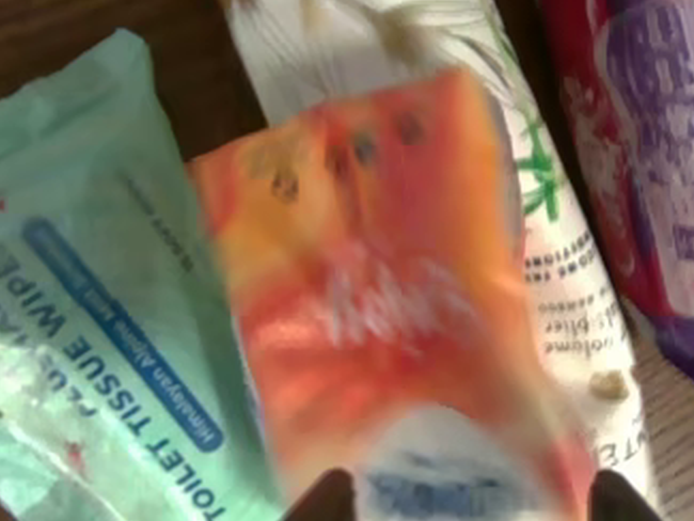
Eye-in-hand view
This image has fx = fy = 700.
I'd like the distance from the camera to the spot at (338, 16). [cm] 11.7 centimetres or so.
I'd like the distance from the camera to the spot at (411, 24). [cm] 12.0 centimetres or so.
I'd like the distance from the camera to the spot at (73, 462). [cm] 12.7 centimetres or so.
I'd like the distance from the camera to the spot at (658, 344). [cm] 18.1 centimetres or so.
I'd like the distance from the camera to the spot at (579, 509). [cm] 9.9 centimetres or so.
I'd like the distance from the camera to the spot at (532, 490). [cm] 10.0 centimetres or so.
